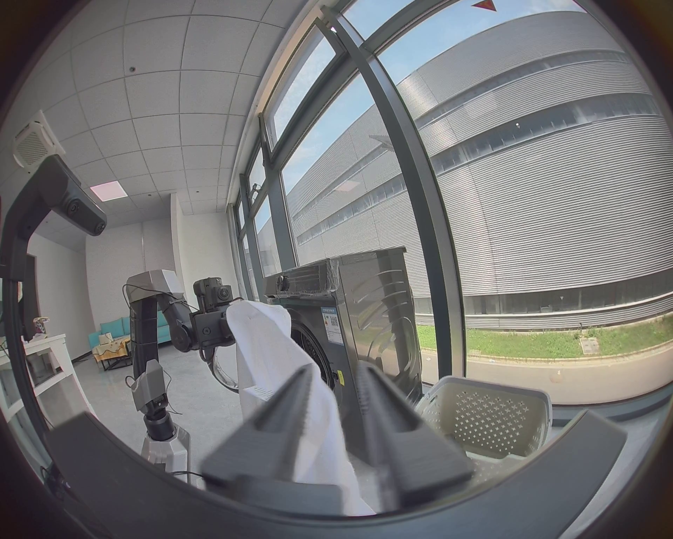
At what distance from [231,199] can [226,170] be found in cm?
124.1

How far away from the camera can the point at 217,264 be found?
13.865ft

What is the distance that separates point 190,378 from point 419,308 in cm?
244.4

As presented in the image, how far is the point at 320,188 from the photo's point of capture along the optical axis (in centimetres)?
133.7

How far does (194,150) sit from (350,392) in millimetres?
3515

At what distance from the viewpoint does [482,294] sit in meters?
0.639

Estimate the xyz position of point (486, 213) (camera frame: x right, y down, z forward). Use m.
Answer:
(0.603, -0.220, 0.581)

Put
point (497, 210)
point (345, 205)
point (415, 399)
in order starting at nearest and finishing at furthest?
1. point (497, 210)
2. point (415, 399)
3. point (345, 205)

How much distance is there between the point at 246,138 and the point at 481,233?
3.103 meters

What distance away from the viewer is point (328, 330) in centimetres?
52.6

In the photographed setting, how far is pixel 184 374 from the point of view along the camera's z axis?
165.4 cm

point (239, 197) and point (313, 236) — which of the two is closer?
point (313, 236)

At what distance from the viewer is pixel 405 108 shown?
65.1cm

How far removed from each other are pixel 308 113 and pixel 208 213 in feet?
14.674

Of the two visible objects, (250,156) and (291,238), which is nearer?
(291,238)

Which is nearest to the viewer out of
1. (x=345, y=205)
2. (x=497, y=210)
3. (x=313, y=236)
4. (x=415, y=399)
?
(x=497, y=210)

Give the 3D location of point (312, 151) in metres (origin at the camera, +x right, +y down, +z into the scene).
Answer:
(-0.185, -0.962, 1.327)

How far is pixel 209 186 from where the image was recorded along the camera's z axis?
3.169 metres

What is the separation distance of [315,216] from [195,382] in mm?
2114

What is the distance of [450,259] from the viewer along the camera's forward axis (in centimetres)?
67.7

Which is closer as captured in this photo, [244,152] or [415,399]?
[415,399]

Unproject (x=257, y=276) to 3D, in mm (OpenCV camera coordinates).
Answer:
(-1468, 140, 3288)

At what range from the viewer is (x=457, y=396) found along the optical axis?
1.658 feet
